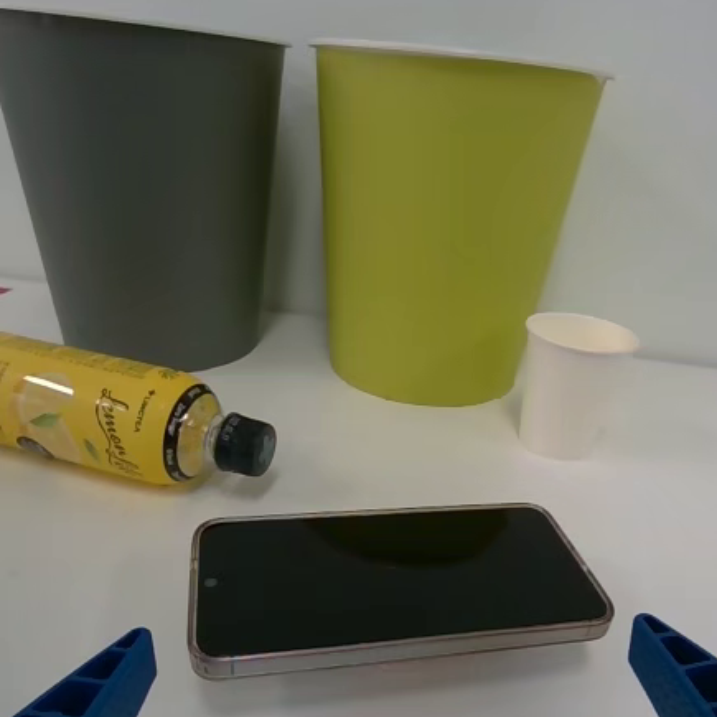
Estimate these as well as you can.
- Hey, how wide's the light green bin at pixel (449, 220)? Report lengths in millimetres. Just the number.
= 168
- Hey, how wide's the small white paper cup? Report lengths in millimetres. Just the number.
= 61
- How far is the black phone at pixel (396, 582) from the small white paper cup at pixel (574, 383)? Report lengths in millimetres. Just the number.
= 205
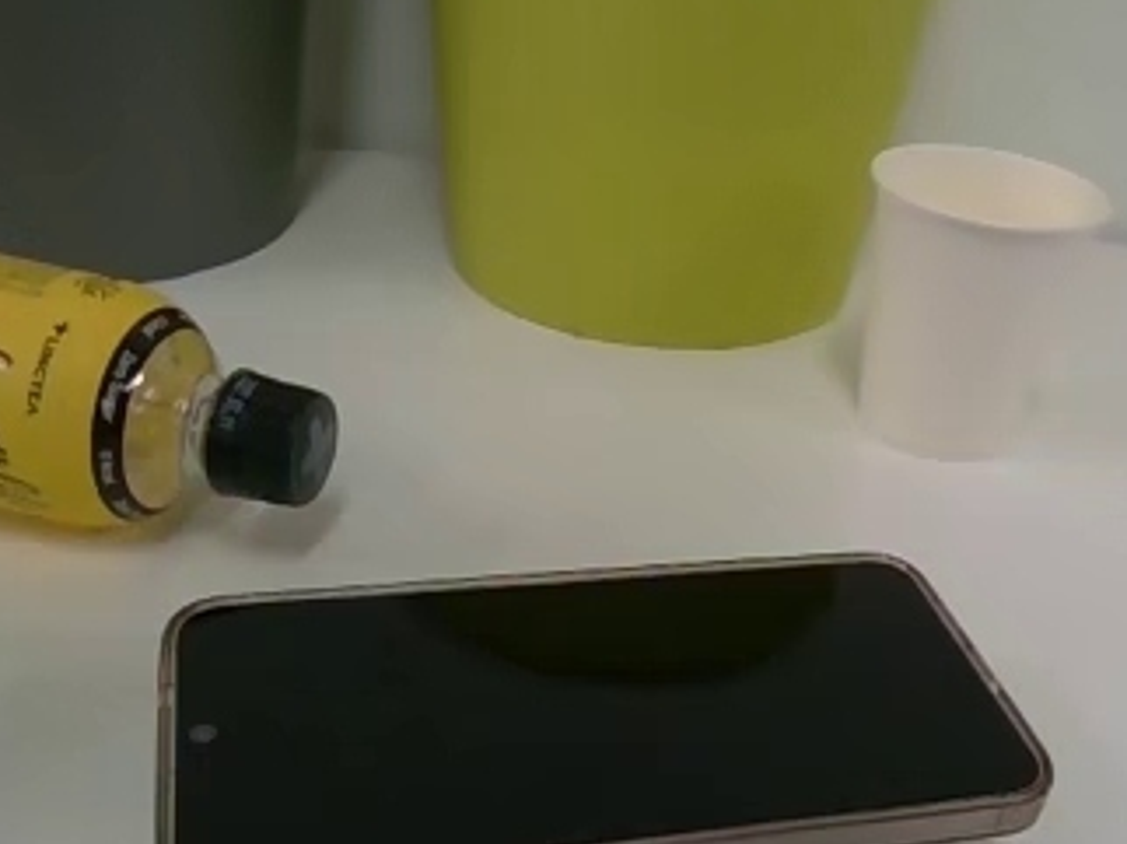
- How far is the black smartphone at pixel (593, 726) from the small white paper cup at pixel (981, 295)? Report lengths in millimetres. Just the number.
= 207
